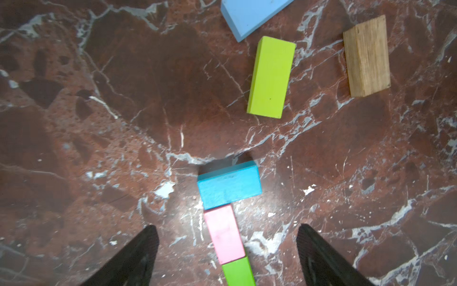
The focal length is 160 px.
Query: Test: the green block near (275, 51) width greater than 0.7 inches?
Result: yes
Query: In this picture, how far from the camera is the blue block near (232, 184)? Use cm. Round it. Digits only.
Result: 15
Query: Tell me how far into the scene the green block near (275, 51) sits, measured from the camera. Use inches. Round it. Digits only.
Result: 5
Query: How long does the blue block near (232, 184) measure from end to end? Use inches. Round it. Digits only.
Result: 2
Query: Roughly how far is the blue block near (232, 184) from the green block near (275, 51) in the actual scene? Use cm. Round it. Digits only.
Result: 12
